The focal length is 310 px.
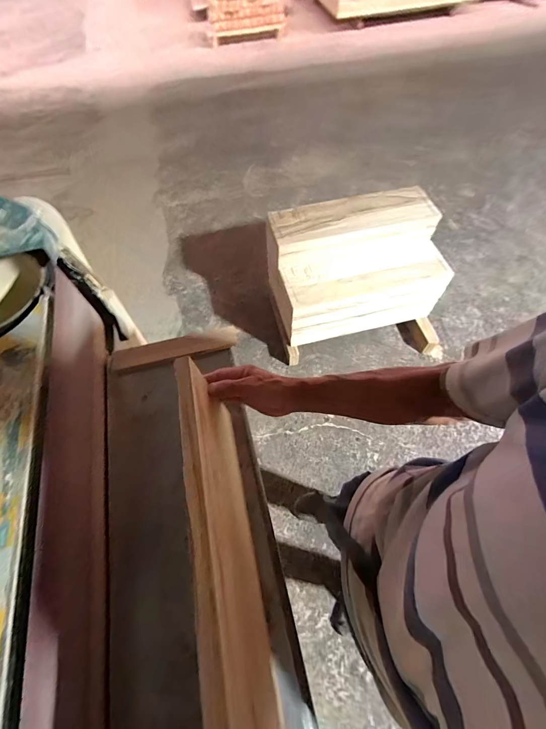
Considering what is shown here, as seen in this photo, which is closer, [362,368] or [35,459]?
[35,459]

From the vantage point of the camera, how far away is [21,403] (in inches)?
15.65

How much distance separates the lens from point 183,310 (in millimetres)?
1631

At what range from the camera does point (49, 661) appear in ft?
1.073

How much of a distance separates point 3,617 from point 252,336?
4.357 ft

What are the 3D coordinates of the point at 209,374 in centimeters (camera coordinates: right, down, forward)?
(-9.1, 1.5, 45.1)

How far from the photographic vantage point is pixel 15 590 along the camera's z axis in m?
0.309

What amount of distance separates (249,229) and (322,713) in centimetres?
199.4

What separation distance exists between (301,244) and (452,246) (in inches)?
39.40

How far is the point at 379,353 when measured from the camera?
4.902 feet

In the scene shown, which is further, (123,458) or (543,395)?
(123,458)

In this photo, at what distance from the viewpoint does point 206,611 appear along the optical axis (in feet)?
0.863

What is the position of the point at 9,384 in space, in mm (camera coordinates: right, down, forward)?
(-345, 27, 411)

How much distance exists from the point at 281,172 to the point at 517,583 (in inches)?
82.92

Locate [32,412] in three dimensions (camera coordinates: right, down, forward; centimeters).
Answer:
(-30.3, 6.0, 39.6)

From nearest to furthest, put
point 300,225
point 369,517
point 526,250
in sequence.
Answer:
1. point 369,517
2. point 300,225
3. point 526,250

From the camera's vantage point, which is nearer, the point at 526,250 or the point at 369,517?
the point at 369,517

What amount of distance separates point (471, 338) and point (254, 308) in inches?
41.41

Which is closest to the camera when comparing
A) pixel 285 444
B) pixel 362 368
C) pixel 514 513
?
pixel 514 513

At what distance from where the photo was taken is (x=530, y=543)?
21.1cm

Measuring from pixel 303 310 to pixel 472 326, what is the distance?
898 millimetres

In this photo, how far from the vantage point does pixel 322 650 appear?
1036 mm

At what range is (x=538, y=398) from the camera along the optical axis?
23.2 centimetres
